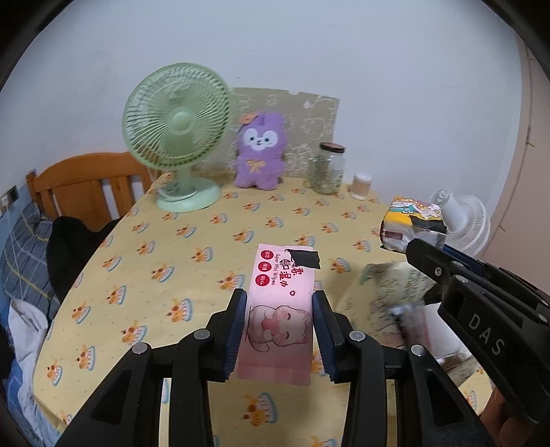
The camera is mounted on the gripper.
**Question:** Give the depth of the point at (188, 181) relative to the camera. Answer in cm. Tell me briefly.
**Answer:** Measured from the camera, the point at (188, 181) is 47.9 cm away.

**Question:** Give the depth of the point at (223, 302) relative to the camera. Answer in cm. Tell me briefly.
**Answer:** Measured from the camera, the point at (223, 302) is 27.5 cm away.

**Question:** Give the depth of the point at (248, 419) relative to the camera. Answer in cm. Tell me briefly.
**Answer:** Measured from the camera, the point at (248, 419) is 15.6 cm away.

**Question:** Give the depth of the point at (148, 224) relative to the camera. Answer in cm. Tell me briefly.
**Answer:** Measured from the camera, the point at (148, 224) is 40.0 cm away.

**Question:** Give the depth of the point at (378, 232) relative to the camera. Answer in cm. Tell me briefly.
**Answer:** Measured from the camera, the point at (378, 232) is 45.0 cm away.

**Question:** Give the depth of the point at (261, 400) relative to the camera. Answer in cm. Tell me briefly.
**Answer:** Measured from the camera, the point at (261, 400) is 17.6 cm away.

